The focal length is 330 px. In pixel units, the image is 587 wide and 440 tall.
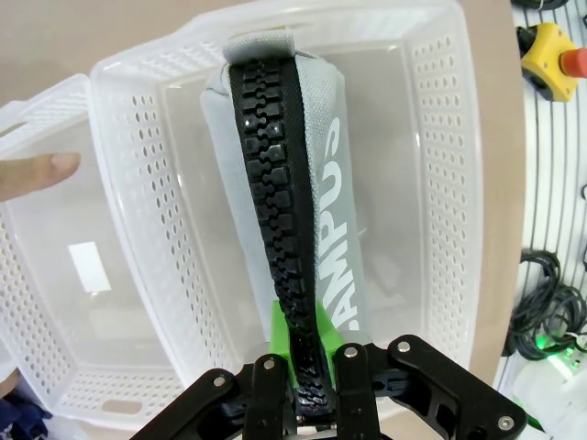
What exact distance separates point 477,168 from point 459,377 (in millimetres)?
125

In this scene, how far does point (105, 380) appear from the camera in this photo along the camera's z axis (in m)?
0.300

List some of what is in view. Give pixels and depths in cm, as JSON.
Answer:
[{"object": "yellow emergency-stop box", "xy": [552, 57], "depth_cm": 26.8}]

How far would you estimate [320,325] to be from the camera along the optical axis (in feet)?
0.408

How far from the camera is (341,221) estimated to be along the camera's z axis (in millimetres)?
156

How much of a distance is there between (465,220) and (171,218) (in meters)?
0.200

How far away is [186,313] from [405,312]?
0.188 m

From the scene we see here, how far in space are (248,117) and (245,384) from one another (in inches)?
3.54

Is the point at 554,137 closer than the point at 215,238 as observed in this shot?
No

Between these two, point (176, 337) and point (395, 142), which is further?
point (395, 142)

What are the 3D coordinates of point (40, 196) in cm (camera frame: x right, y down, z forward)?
(-24.2, -2.7, 25.1)

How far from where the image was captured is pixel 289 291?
119mm

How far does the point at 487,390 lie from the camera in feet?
0.253

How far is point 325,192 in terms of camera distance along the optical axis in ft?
0.470

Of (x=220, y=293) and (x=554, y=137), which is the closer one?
(x=220, y=293)

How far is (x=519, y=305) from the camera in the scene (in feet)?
1.451

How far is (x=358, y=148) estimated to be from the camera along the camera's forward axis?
0.238m

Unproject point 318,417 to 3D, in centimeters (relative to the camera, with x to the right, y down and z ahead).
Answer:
(1.0, 8.4, 12.8)
